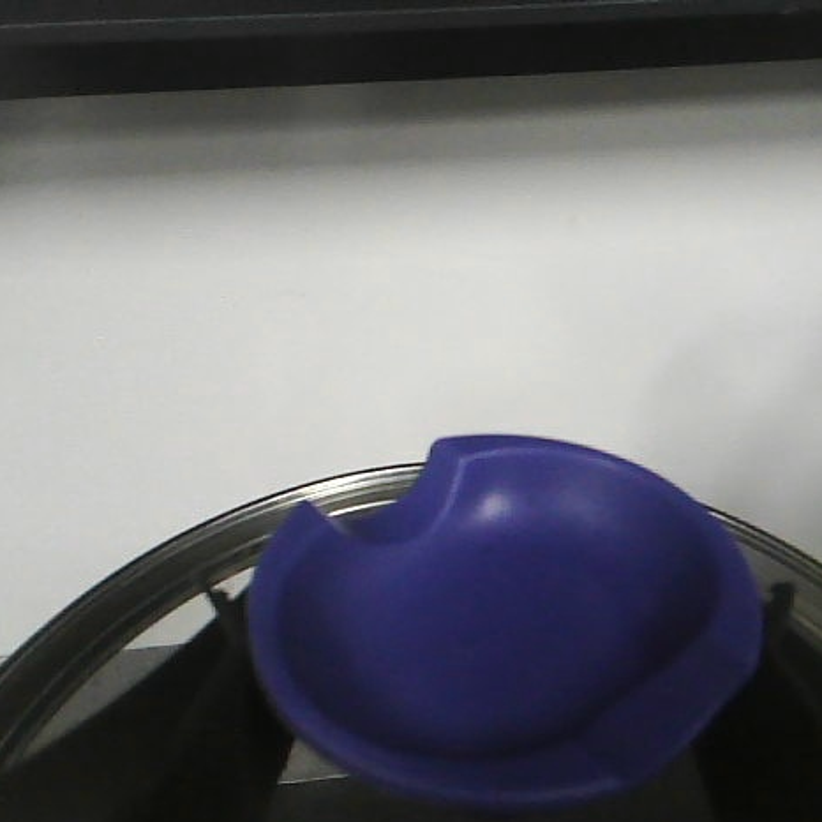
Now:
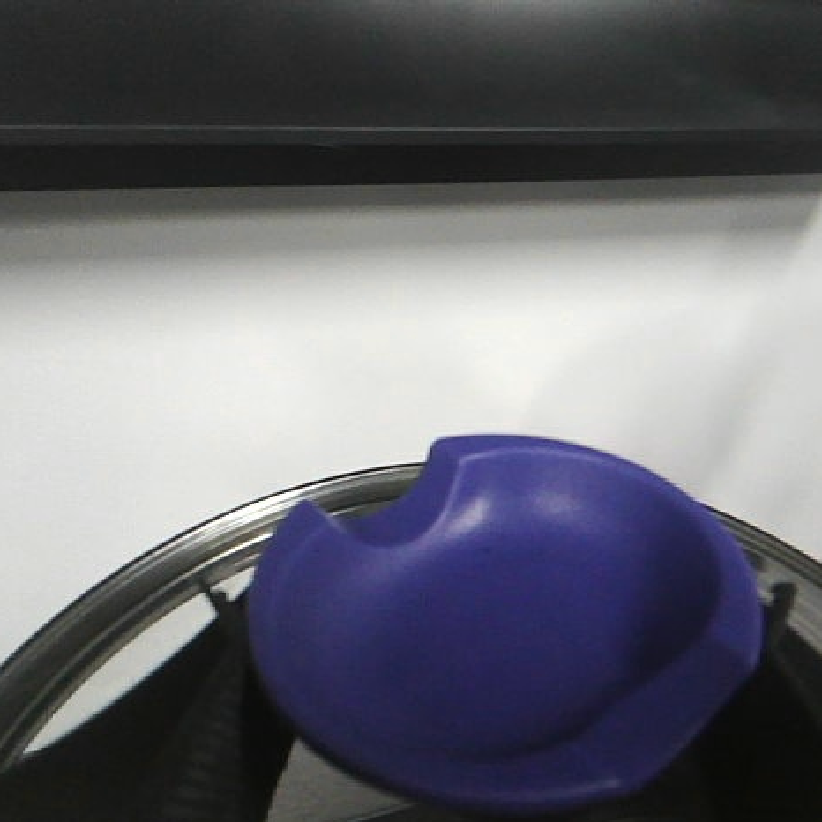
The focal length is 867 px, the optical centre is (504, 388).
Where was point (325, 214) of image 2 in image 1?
[745, 107]
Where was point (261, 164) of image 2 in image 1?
[723, 44]
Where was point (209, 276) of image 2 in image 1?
[624, 175]
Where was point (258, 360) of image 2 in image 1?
[659, 263]
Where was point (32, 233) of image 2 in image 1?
[475, 133]
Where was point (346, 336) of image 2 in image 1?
[749, 239]
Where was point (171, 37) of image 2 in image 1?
out of view
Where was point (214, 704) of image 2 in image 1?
on the gripper
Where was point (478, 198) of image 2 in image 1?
out of view
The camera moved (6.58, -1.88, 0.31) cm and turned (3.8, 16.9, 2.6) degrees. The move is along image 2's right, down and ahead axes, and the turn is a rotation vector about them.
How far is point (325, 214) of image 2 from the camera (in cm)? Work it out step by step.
In image 1: (745, 107)
Lens distortion: small
With the camera's turn undone = (745, 107) rotated by (-3.8, -16.9, -2.6) degrees = (470, 174)
Shift in x = 470 − 325 = 145 px
Pixels from centre = 470 − 504 = -34 px
Depth = (focal length × move right − pixels from centre × move ahead) / shift = (867 × 6.58 − (-34) × 0.31) / 145 = (5704.86 − (-10.54)) / 145 = 5715.4 / 145 = 39.4 cm
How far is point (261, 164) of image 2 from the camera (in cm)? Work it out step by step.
In image 1: (723, 44)
Lens distortion: small
With the camera's turn undone = (723, 44) rotated by (-3.8, -16.9, -2.6) degrees = (447, 114)
Shift in x = 447 − 261 = 186 px
Pixels from centre = 447 − 504 = -57 px
Depth = (focal length × move right − pixels from centre × move ahead) / shift = (867 × 6.58 − (-57) × 0.31) / 186 = (5704.86 − (-17.67)) / 186 = 5722.53 / 186 = 30.8 cm
